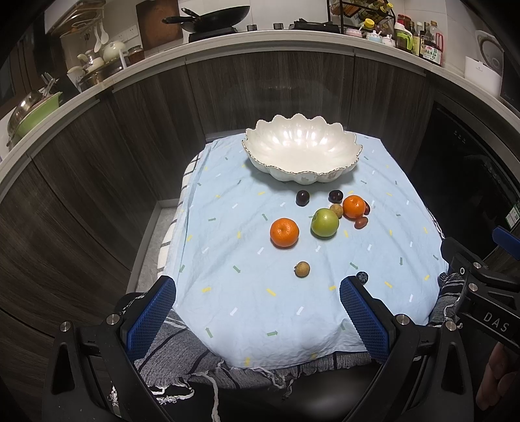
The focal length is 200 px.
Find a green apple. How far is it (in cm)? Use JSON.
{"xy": [324, 222], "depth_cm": 31.2}
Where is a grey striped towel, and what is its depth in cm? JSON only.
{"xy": [195, 364], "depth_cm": 18.6}
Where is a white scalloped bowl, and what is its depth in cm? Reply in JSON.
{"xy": [302, 151], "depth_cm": 50.4}
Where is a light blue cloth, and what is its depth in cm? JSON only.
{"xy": [260, 292], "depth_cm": 28.5}
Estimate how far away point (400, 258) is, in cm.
28.4
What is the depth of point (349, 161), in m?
0.42
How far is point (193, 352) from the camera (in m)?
0.21
